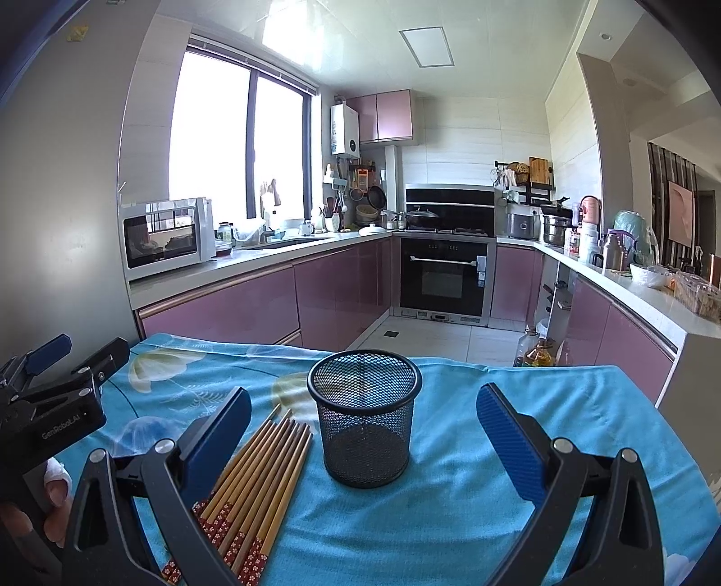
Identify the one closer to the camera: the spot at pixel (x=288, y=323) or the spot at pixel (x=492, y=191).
the spot at pixel (x=288, y=323)
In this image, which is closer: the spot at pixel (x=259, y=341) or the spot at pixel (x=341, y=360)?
the spot at pixel (x=341, y=360)
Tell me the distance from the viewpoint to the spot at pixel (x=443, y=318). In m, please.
2.43 m
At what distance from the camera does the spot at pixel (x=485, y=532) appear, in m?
0.15 m
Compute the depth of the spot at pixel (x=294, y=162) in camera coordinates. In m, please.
2.12 m
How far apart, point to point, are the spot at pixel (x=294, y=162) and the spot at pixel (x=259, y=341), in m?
1.80 m
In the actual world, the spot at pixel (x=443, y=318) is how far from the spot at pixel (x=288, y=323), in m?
1.62 m
